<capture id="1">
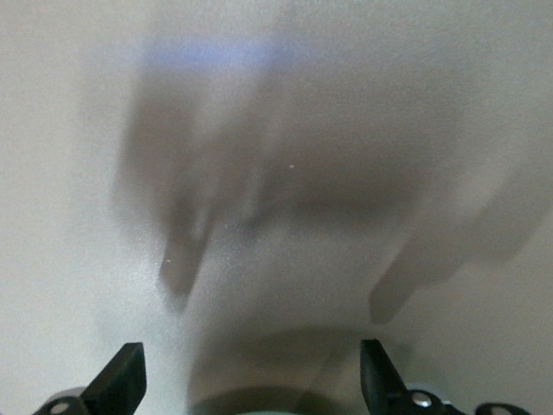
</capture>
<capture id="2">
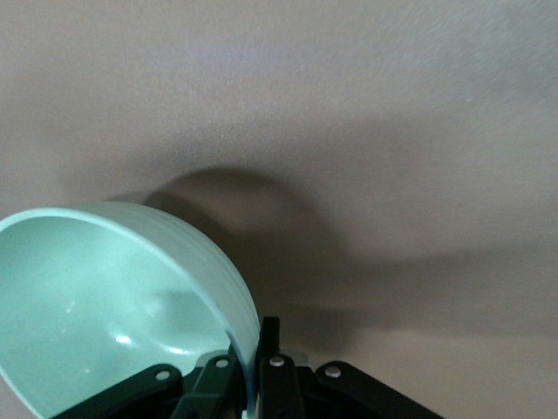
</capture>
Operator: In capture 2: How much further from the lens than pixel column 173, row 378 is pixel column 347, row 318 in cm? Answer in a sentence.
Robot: The depth offset of pixel column 347, row 318 relative to pixel column 173, row 378 is 6.3 cm.
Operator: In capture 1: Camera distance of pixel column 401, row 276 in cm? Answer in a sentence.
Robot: Along the camera's viewing axis, pixel column 401, row 276 is 14.8 cm out.
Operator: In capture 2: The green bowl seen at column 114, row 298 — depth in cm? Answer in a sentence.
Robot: The z-distance from the camera to the green bowl seen at column 114, row 298 is 18.4 cm.
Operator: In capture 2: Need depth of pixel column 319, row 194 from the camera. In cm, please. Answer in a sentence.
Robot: Relative to the camera, pixel column 319, row 194 sits at a depth of 15.4 cm.
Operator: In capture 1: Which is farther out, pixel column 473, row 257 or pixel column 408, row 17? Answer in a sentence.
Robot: For pixel column 473, row 257 versus pixel column 408, row 17, the deeper object is pixel column 473, row 257.
